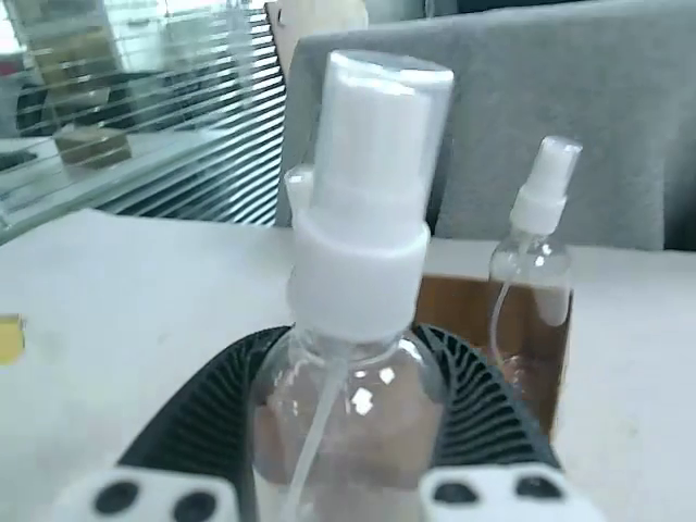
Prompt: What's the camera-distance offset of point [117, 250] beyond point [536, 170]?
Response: 37 cm.

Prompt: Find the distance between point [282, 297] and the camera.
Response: 45 cm.

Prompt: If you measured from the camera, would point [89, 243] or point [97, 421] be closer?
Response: Point [97, 421].

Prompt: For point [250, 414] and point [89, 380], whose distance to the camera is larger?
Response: Point [89, 380].

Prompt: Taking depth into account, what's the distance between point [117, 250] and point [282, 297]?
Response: 28 cm.

